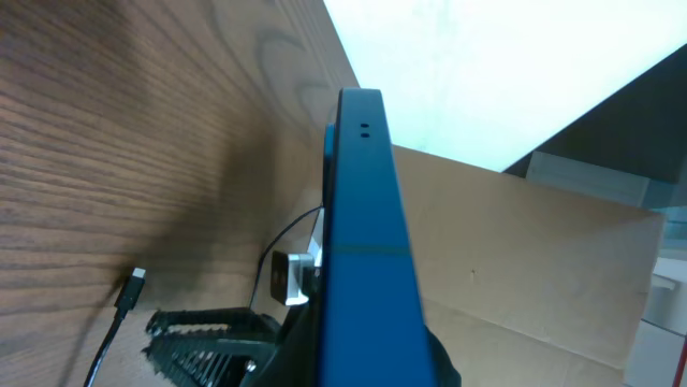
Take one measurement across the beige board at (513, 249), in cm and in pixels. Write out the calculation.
Real span ≈ 40.3 cm
Opposite edges: (494, 325), (531, 183)
Apparent span = √((531 − 494)² + (325 − 183)²) = 147 px
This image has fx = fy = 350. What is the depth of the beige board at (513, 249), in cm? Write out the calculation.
Depth = focal length × real span / apparent span = 350 × 40.3 / 147 = 96.0 cm
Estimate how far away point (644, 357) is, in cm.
259.4
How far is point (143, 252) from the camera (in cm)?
25.4
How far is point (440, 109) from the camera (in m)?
0.668
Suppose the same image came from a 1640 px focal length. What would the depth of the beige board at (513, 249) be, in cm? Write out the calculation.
Depth = focal length × real span / apparent span = 1640 × 40.3 / 147 = 449.6 cm
